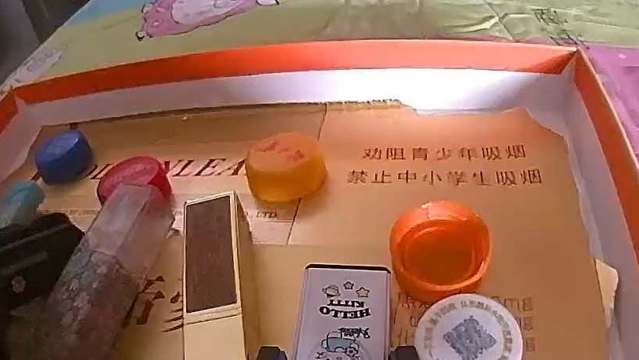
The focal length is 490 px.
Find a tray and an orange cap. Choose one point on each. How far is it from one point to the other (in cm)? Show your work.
Tray: pixel (618, 138), depth ≈ 14.3 cm
Orange cap: pixel (439, 246), depth ≈ 14.3 cm
Gap across the image ≈ 7.4 cm
Depth gap = 14.3 − 14.3 = 0.0 cm
Total distance = √(gap across the image² + depth gap²) = √(7.4² + 0.0²) = 7.4 cm
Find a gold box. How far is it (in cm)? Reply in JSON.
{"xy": [213, 284], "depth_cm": 13.1}
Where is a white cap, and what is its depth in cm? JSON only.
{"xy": [469, 347], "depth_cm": 11.8}
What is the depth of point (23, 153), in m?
0.23
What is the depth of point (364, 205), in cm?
17.0
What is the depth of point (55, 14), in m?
1.62
